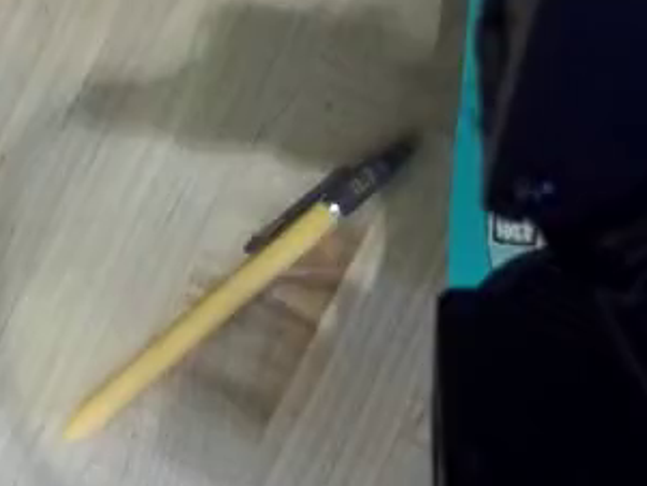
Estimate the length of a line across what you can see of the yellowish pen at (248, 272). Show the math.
Physical size ~ 14.5 cm
Edge pixels: (65, 430), (401, 142)
Size in the image = sqrt((401 - 65)**2 + (430 - 142)**2) = 443 px
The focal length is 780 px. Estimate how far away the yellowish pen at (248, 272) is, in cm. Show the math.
Depth = focal length * physical size / size in the image = 780 * 14.5 / 443 = 25.5 cm
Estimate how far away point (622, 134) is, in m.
0.108
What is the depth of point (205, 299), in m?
0.257
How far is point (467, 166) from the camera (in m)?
0.250
